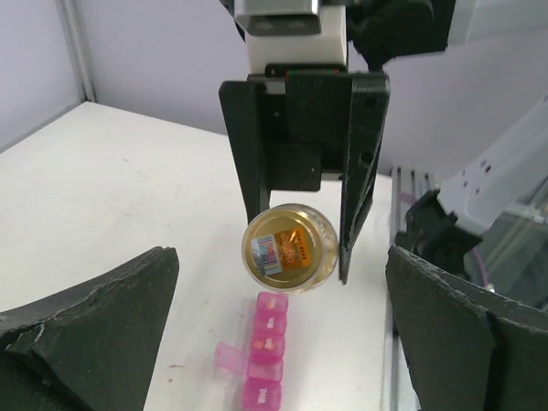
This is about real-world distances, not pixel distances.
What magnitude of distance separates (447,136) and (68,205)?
0.696 metres

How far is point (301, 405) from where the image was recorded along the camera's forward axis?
1.260 ft

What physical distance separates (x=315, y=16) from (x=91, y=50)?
0.780 m

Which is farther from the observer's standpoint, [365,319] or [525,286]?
[525,286]

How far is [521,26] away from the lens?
0.274 meters

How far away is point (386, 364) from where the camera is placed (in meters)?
0.432

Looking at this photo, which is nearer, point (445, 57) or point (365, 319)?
point (365, 319)

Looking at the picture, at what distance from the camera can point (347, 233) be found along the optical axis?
220 mm

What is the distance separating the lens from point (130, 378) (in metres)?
0.104

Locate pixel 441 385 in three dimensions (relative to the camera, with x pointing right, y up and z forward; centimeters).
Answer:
(4.5, -4.8, 9.4)

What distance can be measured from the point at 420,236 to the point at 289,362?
22.5 centimetres

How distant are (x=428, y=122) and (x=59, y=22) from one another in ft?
2.517

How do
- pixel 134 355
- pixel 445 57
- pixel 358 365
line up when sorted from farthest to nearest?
pixel 445 57
pixel 358 365
pixel 134 355

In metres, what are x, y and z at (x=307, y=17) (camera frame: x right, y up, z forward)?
(0.016, 0.090, 0.173)

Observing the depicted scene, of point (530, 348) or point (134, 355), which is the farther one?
point (134, 355)

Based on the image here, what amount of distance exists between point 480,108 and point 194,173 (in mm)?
540

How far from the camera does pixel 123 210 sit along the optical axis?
0.573 m

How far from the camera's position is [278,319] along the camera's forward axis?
43.6 cm

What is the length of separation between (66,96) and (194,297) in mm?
603

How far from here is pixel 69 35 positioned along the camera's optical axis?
2.473ft

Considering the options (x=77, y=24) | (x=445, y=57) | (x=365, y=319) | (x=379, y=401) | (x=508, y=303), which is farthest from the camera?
(x=77, y=24)

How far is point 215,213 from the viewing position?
0.592m

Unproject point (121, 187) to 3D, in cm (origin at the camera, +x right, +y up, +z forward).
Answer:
(-26.0, 3.1, 61.3)
